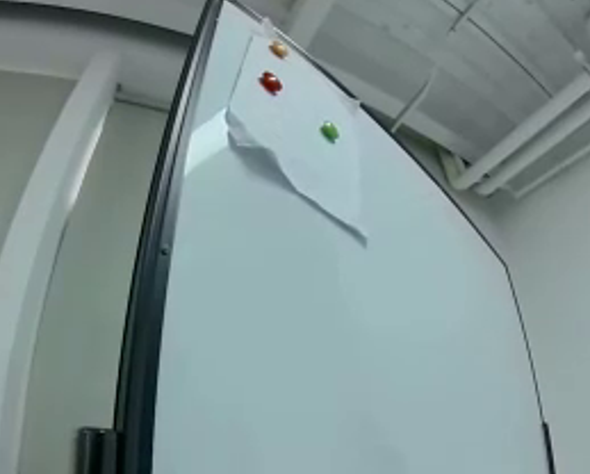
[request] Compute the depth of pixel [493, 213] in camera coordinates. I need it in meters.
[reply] About 2.184 m from the camera.
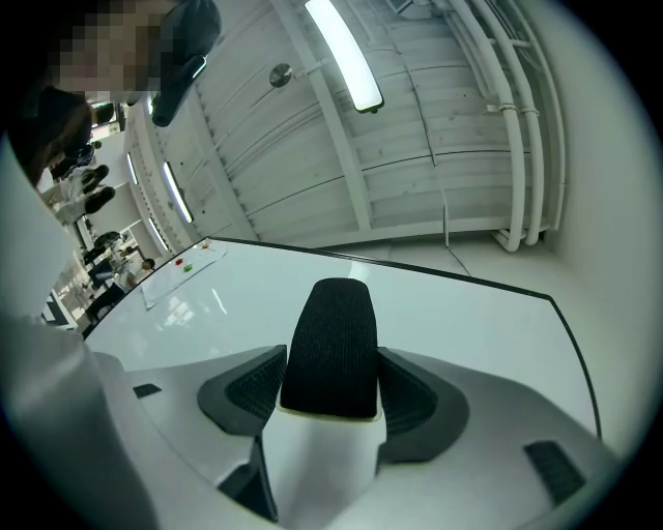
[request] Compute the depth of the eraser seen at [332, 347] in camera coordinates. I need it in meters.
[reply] About 0.099 m from the camera.
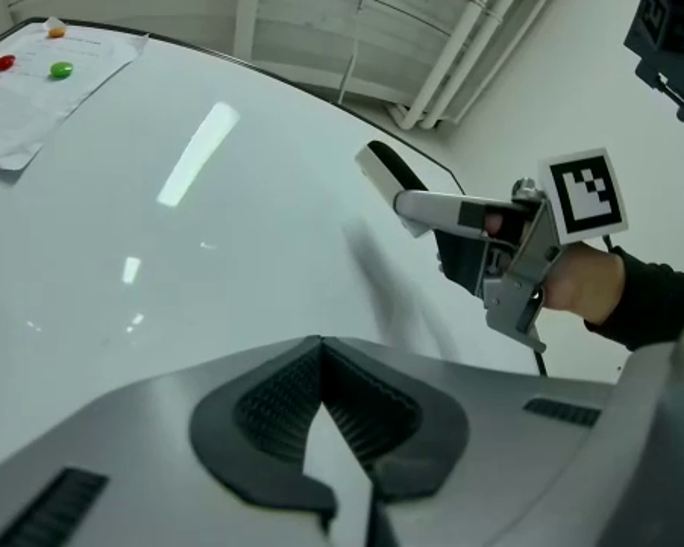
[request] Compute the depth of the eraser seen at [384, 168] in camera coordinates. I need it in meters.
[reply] About 0.210 m from the camera.
